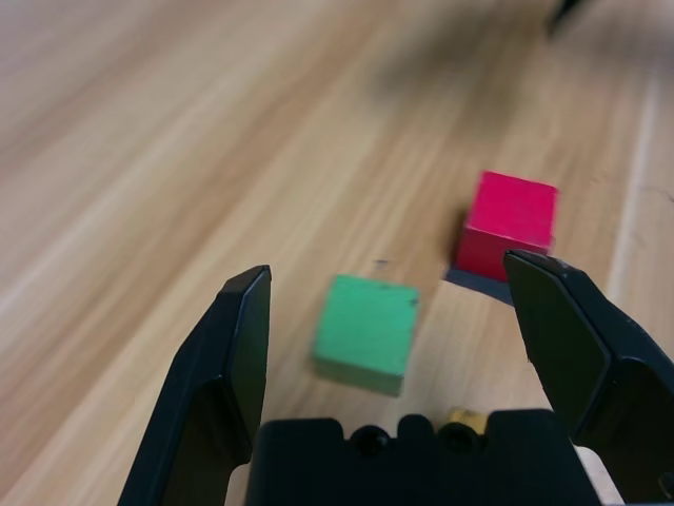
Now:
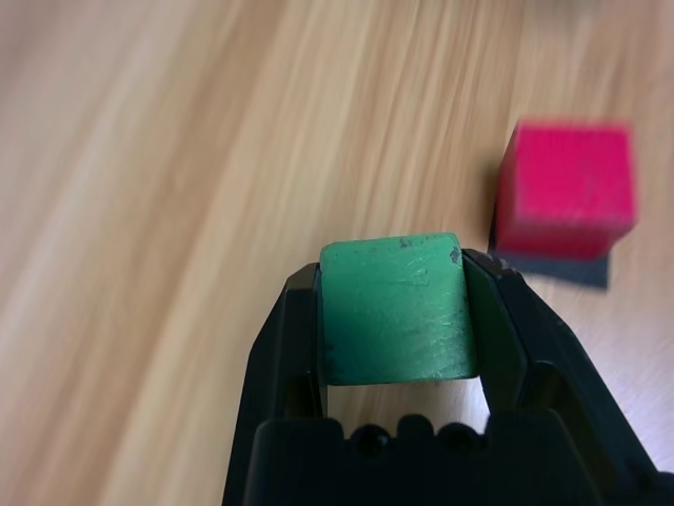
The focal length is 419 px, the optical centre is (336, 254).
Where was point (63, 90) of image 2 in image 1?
[154, 95]
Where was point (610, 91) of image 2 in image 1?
[564, 177]
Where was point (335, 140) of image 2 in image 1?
[350, 169]
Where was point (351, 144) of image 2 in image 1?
[362, 175]
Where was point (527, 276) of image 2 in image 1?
[474, 291]
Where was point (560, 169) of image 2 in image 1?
[506, 204]
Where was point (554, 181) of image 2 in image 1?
[499, 212]
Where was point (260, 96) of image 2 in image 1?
[302, 129]
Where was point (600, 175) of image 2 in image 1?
[533, 214]
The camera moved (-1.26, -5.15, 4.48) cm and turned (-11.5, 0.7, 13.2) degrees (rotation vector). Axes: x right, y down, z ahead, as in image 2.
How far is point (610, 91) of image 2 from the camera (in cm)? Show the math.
Match in image 1: (564, 177)
Lens distortion: small
With the camera's turn undone = (564, 177) rotated by (11.5, -0.7, -13.2) degrees = (539, 33)
Shift in x = 539 - 610 = -71 px
Pixels from centre = 539 - 336 = 203 px
Depth = (focal length * move right - pixels from centre * move ahead) / shift = (419 * (-1.26) - 203 * 4.48) / (-71) = (-527.94 - 909.44) / (-71) = -1437.38 / (-71) = 20.2 cm
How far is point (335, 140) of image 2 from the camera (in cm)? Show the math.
Match in image 1: (350, 169)
Lens distortion: small
With the camera's turn undone = (350, 169) rotated by (11.5, -0.7, -13.2) degrees = (314, 77)
Shift in y = 77 - 140 = -63 px
Pixels from centre = 77 - 254 = -177 px
Depth = (focal length * move down - pixels from centre * move ahead) / shift = (419 * (-5.15) - (-177) * 4.48) / (-63) = (-2157.85 - (-792.96)) / (-63) = -1364.89 / (-63) = 21.7 cm
